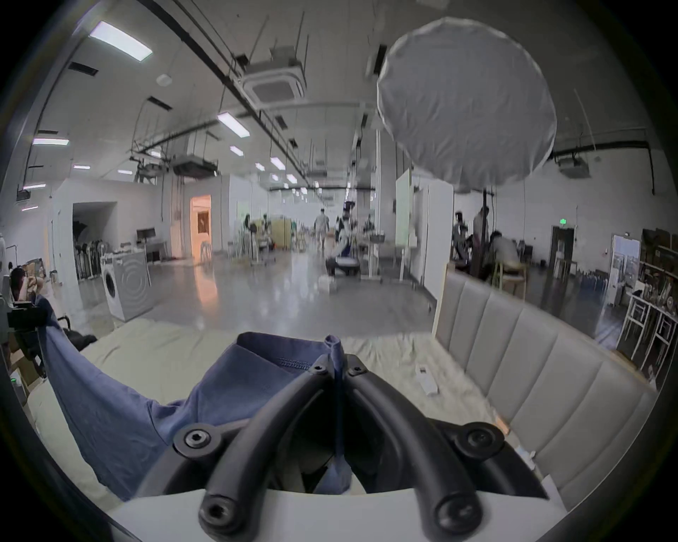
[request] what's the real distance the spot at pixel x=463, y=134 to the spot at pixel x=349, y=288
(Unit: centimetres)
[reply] 291 cm
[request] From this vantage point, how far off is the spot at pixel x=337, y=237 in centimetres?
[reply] 425 cm
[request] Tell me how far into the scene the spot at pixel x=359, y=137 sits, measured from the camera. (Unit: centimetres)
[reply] 589 cm
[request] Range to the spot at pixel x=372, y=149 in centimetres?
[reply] 621 cm
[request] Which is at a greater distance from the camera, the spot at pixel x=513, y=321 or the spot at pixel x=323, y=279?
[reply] The spot at pixel x=323, y=279
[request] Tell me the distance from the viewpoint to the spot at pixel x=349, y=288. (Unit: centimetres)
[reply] 338 cm
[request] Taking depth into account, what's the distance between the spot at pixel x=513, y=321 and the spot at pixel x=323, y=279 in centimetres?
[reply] 292 cm
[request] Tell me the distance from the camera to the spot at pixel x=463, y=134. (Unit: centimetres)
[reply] 64 cm
